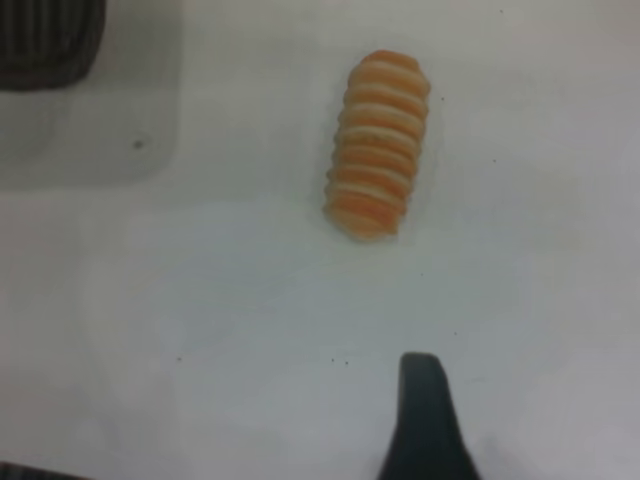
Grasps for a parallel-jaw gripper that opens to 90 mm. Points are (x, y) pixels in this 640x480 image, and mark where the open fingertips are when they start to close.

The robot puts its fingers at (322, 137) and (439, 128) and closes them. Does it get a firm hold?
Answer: Yes

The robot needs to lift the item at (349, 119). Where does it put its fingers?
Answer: [[320, 140], [433, 158]]

